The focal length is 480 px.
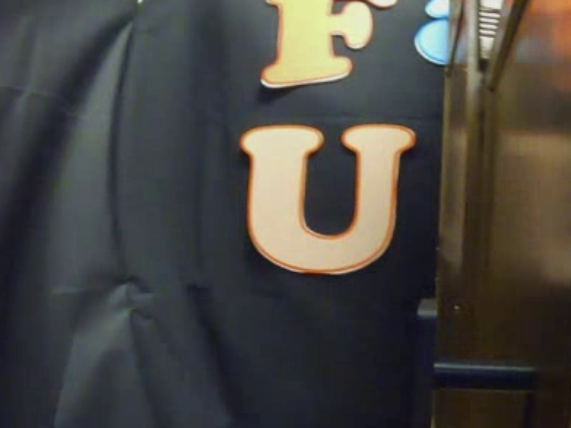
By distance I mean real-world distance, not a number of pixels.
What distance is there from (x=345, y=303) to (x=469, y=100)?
1.982 feet

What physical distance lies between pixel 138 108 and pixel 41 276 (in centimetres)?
46.0

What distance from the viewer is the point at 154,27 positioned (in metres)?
1.05

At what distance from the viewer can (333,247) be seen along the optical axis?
883 millimetres

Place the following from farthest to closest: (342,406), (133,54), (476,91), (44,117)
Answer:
(133,54) > (342,406) > (44,117) > (476,91)

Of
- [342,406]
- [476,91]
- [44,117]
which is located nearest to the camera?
[476,91]

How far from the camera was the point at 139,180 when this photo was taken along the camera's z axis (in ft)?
3.23

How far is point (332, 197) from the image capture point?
0.89 meters

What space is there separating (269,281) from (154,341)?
0.956 feet

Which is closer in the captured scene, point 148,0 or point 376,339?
point 376,339

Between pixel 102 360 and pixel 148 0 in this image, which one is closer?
pixel 102 360

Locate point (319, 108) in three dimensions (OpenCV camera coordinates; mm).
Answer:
(59, -243, 933)

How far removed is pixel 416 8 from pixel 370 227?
570 mm

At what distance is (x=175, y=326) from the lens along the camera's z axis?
97.0cm

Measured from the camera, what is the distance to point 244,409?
0.95m

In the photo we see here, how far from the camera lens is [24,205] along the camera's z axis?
0.73 meters

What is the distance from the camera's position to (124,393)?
856mm

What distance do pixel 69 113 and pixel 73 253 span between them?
304 mm

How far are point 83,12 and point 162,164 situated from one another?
17.27 inches

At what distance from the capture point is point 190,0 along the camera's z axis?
1058 mm

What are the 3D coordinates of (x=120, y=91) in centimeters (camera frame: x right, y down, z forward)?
(-38.7, -32.0, 99.0)

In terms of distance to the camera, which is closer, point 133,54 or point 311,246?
point 311,246

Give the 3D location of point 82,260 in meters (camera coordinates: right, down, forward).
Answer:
(-0.402, 0.084, 0.854)
